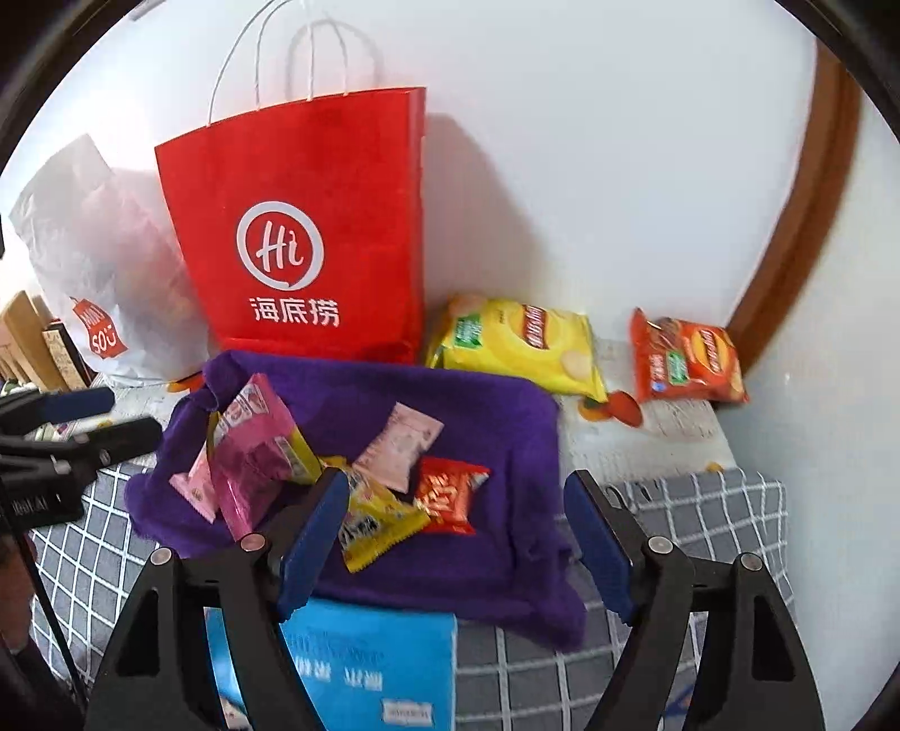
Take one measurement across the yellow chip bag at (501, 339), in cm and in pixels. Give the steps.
Actual span ≈ 17.2 cm
Endpoints: (440, 325), (597, 361)
Apparent span = √((597 - 440)² + (361 - 325)²) = 161 px
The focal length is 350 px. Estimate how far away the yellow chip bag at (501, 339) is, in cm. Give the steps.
Depth = focal length · actual span / apparent span = 350 · 17.2 / 161 = 37.4 cm
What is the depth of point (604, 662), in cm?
17.3
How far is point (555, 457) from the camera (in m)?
0.267
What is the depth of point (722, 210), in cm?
28.5
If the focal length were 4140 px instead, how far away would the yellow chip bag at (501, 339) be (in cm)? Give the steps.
Depth = focal length · actual span / apparent span = 4140 · 17.2 / 161 = 442.3 cm
